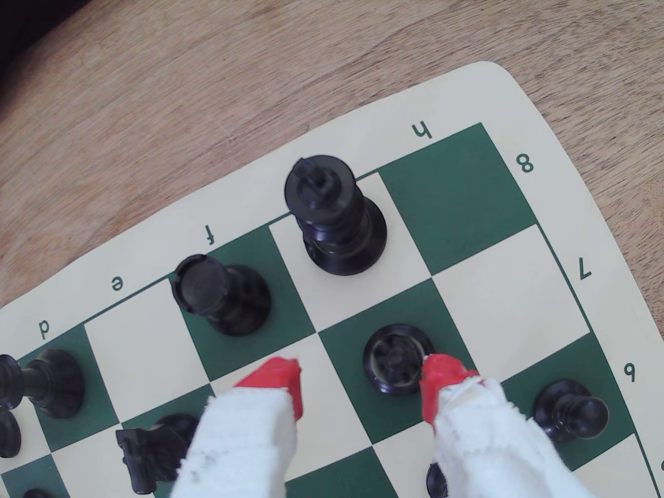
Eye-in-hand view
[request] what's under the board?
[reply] a wood-grain tabletop
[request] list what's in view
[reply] black chess pieces, chessboard, gripper fingers, wooden surface
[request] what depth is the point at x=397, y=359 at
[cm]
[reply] 14.6 centimetres.
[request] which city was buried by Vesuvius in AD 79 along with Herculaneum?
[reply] Pompeii was buried by the eruption of Vesuvius in AD 79.
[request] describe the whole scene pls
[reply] A gripper with two white fingers and red tips is reaching over one corner of a green and cream chessboard. Several black chess pieces stand on the board, with letters and numbers printed along its border. The board lies on a wood-grain surface.
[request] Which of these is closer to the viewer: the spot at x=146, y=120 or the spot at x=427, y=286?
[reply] That's the spot at x=427, y=286.
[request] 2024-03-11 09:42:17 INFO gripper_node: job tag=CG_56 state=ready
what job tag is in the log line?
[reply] CG_56
